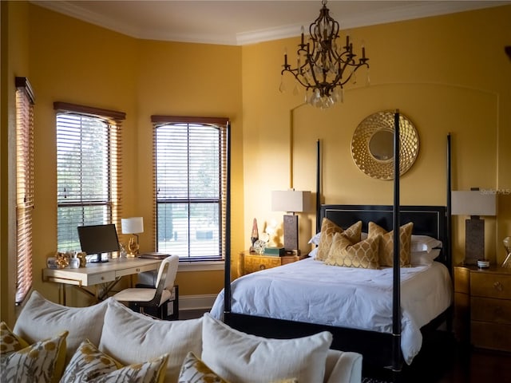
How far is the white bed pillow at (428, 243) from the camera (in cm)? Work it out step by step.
Opposite edges: (411, 243), (442, 245)
True size ≈ 30.1 cm
Size in the image = √((442 − 411)² + (245 − 243)²) = 31 px
Focal length ≈ 530 px
Depth = focal length × true size ÷ size in the image = 530 × 30.1 ÷ 31 = 514.6 cm
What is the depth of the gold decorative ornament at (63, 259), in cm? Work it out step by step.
Opposite edges: (63, 252), (63, 268)
True size ≈ 15.2 cm
Size in the image = 268 − 252 = 16 px
Depth = focal length × true size ÷ size in the image = 530 × 15.2 ÷ 16 = 503.5 cm
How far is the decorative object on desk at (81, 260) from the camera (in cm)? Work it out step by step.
Opposite edges: (81, 251), (81, 267)
True size ≈ 15.3 cm
Size in the image = 267 − 251 = 16 px
Depth = focal length × true size ÷ size in the image = 530 × 15.3 ÷ 16 = 506.8 cm
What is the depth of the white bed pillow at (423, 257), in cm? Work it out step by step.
Opposite edges: (410, 256), (440, 253)
True size ≈ 27.8 cm
Size in the image = √((440 − 410)² + (256 − 253)²) = 30 px
Depth = focal length × true size ÷ size in the image = 530 × 27.8 ÷ 30 = 491.1 cm
